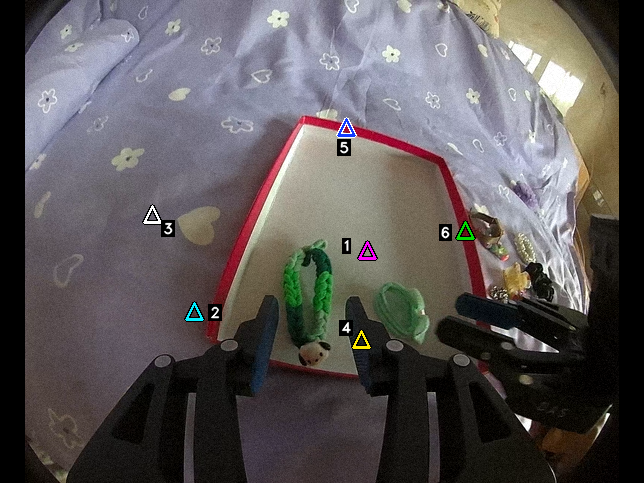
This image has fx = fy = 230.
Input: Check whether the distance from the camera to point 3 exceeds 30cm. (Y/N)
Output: N
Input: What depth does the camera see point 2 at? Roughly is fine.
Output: Its depth is about 14cm.
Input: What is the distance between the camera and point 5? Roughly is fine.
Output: Somewhere near 28cm.
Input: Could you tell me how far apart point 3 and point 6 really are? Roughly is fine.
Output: About 31cm apart.
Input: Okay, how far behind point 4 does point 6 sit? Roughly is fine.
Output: About 12cm.
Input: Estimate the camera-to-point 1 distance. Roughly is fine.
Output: 20cm.
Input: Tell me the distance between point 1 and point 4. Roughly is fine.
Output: It comes to 12cm.
